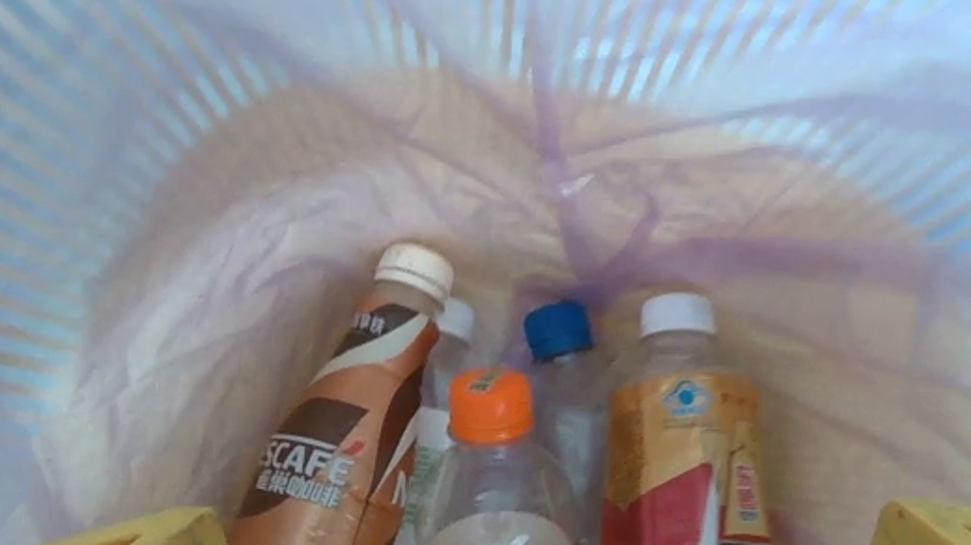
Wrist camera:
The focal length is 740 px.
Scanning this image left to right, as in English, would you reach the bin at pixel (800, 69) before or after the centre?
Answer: After
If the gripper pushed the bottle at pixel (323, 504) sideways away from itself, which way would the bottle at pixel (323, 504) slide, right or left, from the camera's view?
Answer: Left
